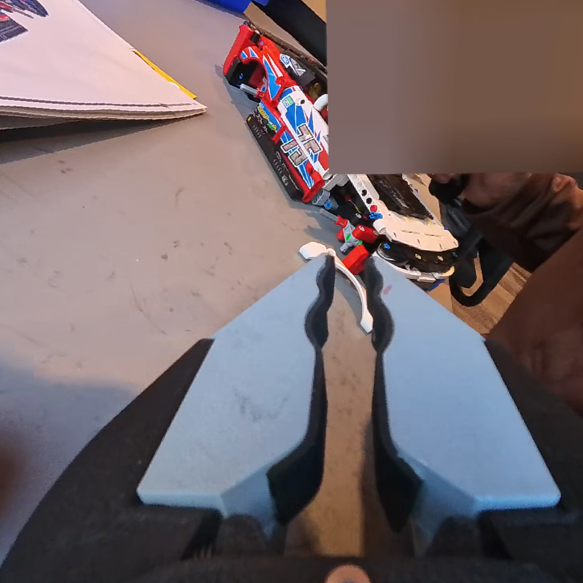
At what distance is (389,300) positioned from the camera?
0.345 feet

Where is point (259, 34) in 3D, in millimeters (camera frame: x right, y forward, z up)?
(-25, 399, 235)

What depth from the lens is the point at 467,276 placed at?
1210 mm

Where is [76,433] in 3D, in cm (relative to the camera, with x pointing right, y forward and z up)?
(-6.6, 14.4, -4.5)

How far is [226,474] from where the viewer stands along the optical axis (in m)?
0.069

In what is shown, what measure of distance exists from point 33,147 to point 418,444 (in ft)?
0.734

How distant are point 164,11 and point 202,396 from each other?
1.518ft

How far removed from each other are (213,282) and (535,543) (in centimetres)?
18.8

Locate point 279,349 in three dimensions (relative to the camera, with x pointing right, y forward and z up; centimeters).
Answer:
(-0.2, 9.3, -1.3)

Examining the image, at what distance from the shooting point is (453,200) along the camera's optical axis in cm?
40.7

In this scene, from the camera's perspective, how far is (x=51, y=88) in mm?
224

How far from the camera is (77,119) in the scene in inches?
8.81

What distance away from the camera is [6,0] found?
11.07 inches

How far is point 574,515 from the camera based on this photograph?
55mm

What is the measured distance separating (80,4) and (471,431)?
0.397 m

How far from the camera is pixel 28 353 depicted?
153 mm
